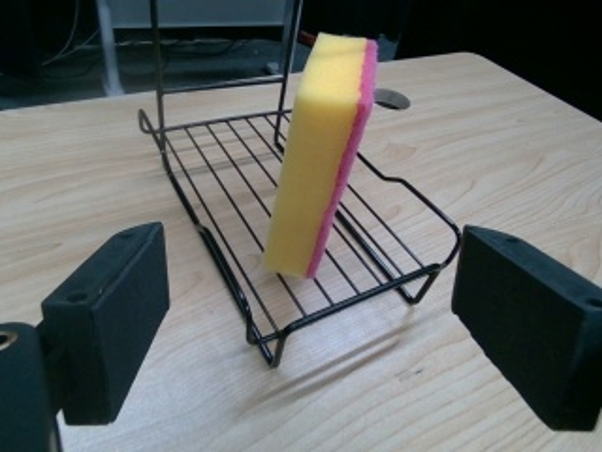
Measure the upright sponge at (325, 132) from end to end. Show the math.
Physical size: about 12.4 cm
Edge pixels: (290, 275), (349, 38)
Size in the image = sqrt((349 - 290)^2 + (275 - 38)^2) = 244 px
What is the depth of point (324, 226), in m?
0.198
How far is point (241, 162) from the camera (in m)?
0.353
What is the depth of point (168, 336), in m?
0.233
